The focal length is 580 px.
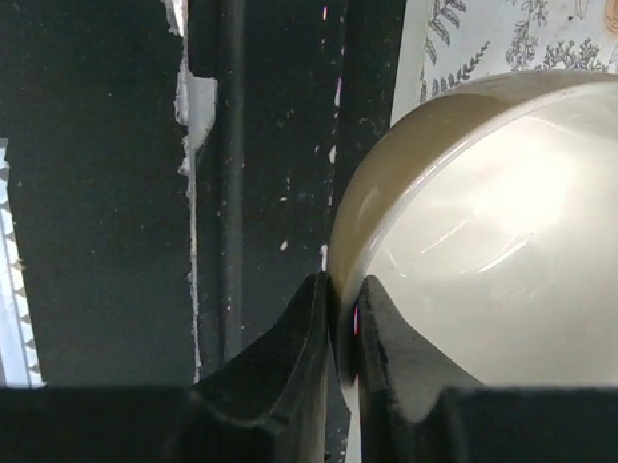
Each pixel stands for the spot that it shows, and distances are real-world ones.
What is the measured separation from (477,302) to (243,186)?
0.098m

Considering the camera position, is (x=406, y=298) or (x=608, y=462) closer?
(x=608, y=462)

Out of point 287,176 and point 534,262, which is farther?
point 287,176

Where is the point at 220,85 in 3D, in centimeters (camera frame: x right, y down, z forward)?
(-3.1, -5.1, 20.2)

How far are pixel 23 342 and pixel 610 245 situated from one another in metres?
0.202

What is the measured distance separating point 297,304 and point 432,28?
154 mm

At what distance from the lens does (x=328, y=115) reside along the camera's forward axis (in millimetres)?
226

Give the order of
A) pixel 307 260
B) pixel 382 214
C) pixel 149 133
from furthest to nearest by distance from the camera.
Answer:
pixel 307 260, pixel 149 133, pixel 382 214

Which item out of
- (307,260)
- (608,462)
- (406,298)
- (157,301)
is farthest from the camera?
(307,260)

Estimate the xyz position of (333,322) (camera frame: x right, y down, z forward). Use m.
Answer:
(0.005, 0.017, 0.109)

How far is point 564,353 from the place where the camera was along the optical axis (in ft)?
0.569

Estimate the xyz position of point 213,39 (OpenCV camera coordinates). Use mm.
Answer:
(-32, -65, 195)

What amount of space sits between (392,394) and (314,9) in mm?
166

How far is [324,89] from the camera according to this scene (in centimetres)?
22.0

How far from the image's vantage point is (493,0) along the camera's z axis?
0.234m

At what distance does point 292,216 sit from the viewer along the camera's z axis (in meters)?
0.239

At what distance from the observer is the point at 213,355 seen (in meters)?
0.253

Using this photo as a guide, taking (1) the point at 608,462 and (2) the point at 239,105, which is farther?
(2) the point at 239,105

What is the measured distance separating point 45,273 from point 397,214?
141 mm

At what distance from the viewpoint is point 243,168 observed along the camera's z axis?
0.722 feet

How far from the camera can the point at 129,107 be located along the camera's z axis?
0.630 ft

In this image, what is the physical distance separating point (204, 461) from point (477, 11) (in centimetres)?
23.9

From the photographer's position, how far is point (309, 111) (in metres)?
0.222
